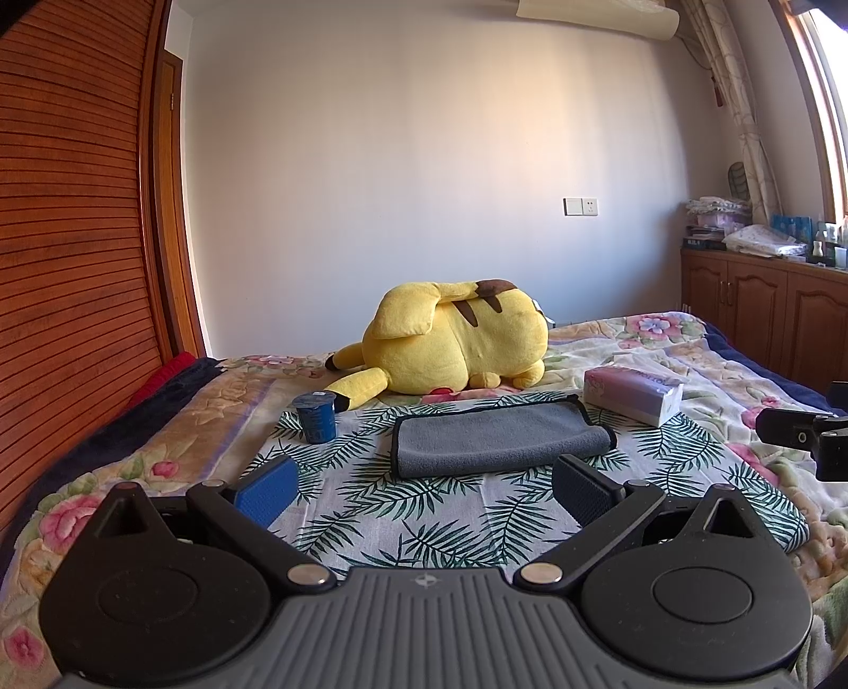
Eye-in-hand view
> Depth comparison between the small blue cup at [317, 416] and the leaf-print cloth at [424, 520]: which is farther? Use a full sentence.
Of the two, the small blue cup at [317, 416] and the leaf-print cloth at [424, 520], the farther is the small blue cup.
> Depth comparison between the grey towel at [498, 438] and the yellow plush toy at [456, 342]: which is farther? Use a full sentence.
Of the two, the grey towel at [498, 438] and the yellow plush toy at [456, 342], the farther is the yellow plush toy.
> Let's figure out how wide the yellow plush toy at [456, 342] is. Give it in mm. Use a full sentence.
The yellow plush toy at [456, 342] measures 205 millimetres across.
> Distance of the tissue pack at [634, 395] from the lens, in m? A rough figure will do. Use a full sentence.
The tissue pack at [634, 395] sits 0.53 metres from the camera.
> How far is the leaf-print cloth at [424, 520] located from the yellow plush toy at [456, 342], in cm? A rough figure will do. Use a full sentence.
Between the leaf-print cloth at [424, 520] and the yellow plush toy at [456, 342], the distance is 43 centimetres.
